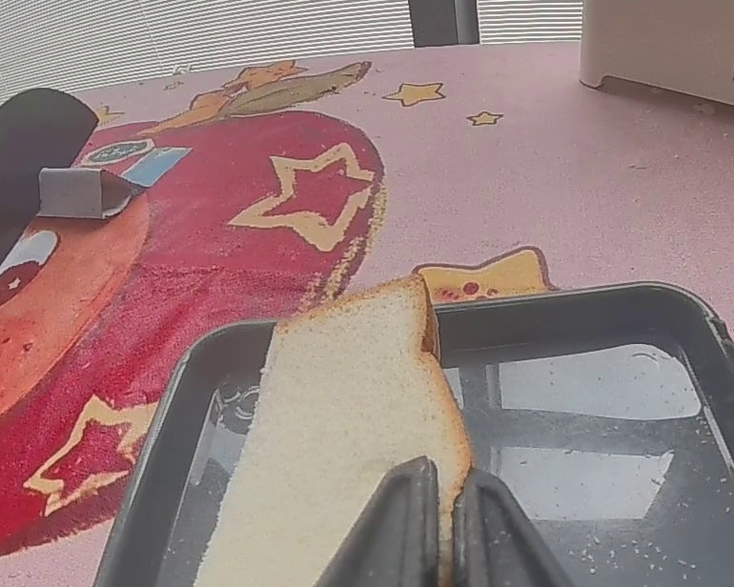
What distance is the dark tray at [651, 515] from the camera at, in mm?

97 millimeters

Which is nearest the camera out of the spot at [316, 161] and the spot at [330, 478]?

the spot at [330, 478]

what is distance of the spot at [266, 455] to the camera
Report lengths in mm.

107 millimeters

Of the spot at [583, 576] and the spot at [19, 366], which sits deeper in the scene?

the spot at [19, 366]

For this image, determine the depth of the spot at [380, 256]. Report lengths in mm.

185 millimeters

Please report the distance between the lens and the spot at [101, 354]. Report lengths in mm.

179 millimeters

